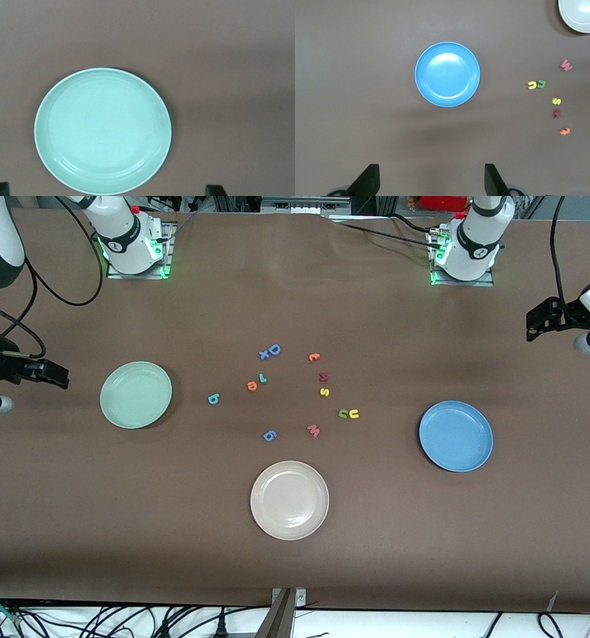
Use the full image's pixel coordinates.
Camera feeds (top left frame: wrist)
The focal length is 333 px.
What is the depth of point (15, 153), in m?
0.514
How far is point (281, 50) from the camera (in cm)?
48.1
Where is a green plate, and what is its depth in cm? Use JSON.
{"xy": [104, 131], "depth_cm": 50.2}
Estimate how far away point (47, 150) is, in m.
0.493
